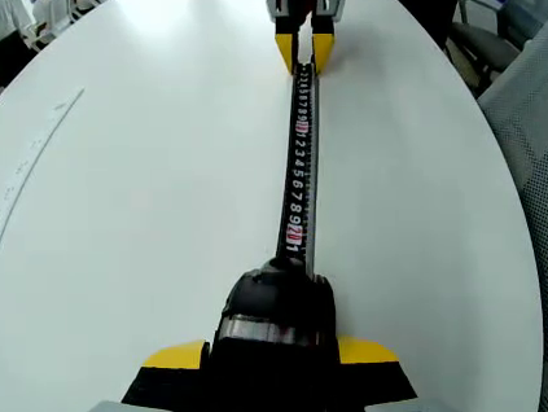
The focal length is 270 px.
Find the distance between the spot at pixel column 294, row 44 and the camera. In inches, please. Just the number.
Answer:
10.7
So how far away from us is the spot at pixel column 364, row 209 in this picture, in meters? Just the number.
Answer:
0.199
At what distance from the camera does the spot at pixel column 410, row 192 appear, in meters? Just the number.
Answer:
0.203
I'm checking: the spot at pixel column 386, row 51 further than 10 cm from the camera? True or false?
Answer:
True.
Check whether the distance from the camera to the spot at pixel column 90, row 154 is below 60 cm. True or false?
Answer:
True.
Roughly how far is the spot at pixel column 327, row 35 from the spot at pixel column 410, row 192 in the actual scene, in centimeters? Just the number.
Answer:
18.5
